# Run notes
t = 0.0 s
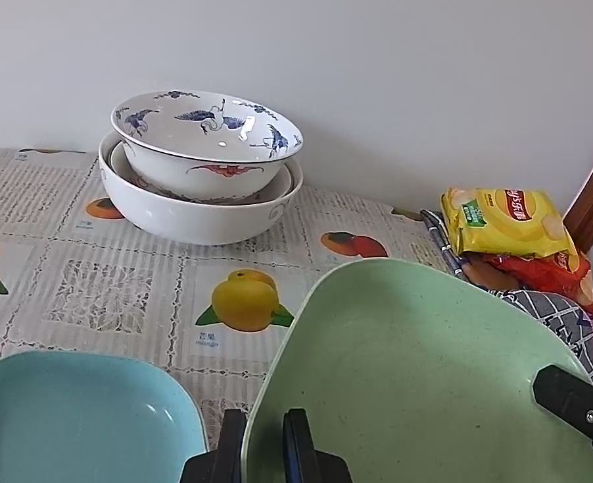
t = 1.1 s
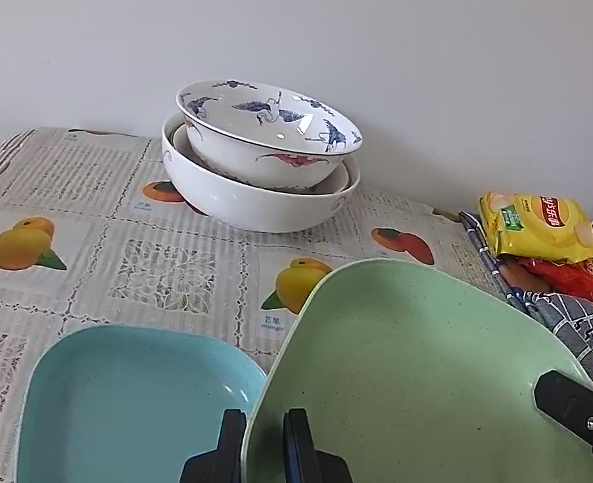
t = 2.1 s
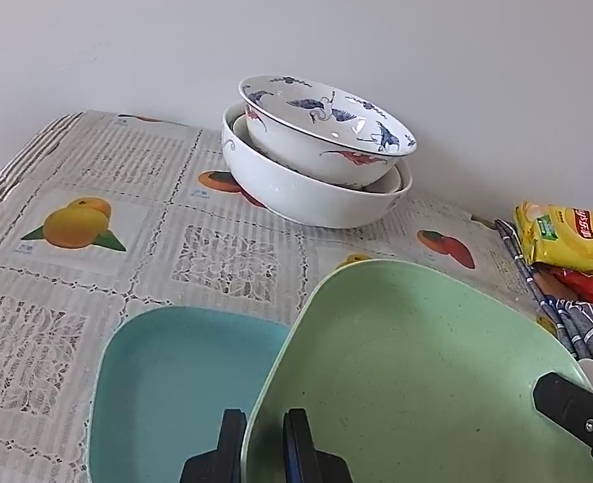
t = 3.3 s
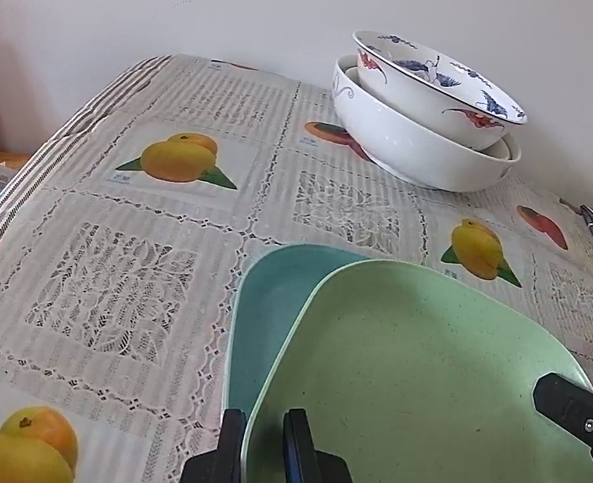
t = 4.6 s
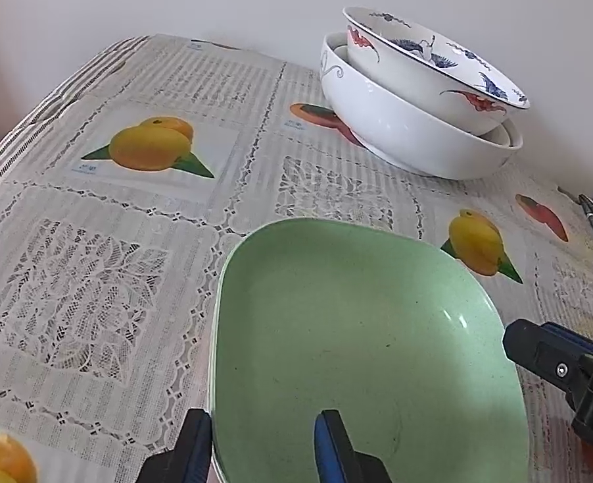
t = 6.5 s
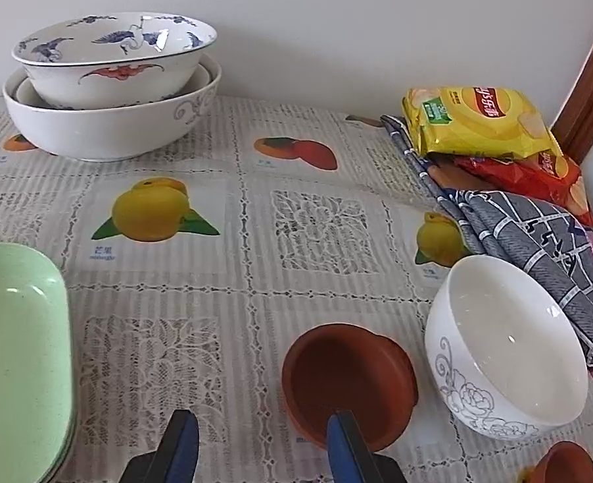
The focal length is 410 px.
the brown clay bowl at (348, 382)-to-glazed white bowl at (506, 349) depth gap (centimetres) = 5
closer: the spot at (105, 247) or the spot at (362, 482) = spot at (362, 482)
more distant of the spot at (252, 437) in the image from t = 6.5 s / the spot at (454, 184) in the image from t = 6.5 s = spot at (454, 184) in the image from t = 6.5 s
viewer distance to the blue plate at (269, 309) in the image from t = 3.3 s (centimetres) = 18
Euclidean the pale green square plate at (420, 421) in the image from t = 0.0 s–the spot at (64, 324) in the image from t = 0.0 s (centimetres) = 25
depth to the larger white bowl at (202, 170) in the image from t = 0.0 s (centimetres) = 31
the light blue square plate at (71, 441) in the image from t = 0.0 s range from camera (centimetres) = 18
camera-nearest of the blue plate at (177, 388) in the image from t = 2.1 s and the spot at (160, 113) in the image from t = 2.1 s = blue plate at (177, 388) in the image from t = 2.1 s
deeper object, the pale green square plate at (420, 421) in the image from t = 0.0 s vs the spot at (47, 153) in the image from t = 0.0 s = spot at (47, 153) in the image from t = 0.0 s
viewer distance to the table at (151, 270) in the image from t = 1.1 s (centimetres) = 30
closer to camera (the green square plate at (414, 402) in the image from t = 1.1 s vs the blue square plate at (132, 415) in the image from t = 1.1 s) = green square plate
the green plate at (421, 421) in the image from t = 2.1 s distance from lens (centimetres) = 14
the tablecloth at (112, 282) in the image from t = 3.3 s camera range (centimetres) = 20
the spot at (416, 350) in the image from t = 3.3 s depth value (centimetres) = 17
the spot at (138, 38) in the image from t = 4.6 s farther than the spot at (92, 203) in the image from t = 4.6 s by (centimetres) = 18
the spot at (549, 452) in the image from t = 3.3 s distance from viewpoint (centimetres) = 14
